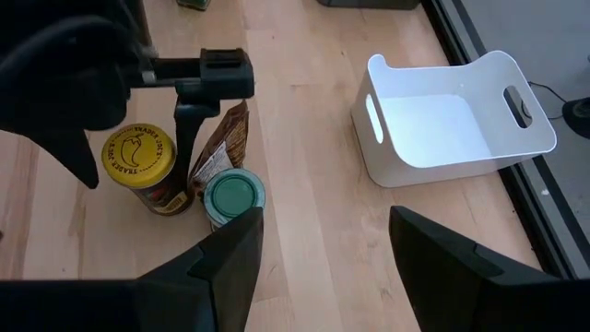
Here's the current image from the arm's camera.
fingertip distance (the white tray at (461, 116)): 38.0 centimeters
